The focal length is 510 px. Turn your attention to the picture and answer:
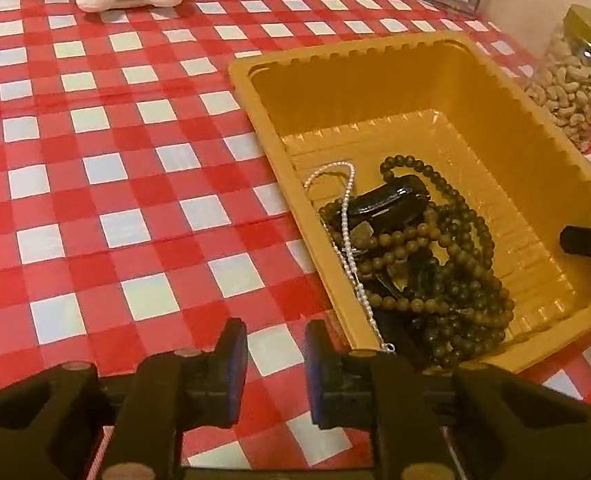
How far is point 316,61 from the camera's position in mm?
362

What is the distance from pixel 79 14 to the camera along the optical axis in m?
0.448

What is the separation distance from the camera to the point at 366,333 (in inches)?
9.36

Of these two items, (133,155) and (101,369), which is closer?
(101,369)

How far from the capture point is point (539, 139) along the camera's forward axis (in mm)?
346

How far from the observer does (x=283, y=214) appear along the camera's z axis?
1.132 feet

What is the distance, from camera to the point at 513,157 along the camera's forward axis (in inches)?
14.73

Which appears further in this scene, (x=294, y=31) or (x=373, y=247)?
(x=294, y=31)

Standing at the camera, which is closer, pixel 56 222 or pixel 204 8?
pixel 56 222

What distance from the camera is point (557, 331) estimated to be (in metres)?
0.249

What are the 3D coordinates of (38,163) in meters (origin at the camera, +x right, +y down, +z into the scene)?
(-0.175, -0.050, 0.316)

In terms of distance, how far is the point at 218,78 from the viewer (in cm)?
42.7

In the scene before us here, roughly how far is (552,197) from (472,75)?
4.85 inches

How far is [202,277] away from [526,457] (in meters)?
0.250

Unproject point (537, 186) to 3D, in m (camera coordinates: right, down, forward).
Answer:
(0.184, -0.038, 0.356)

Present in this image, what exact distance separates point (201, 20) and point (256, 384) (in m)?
0.380

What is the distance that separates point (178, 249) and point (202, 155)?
88mm
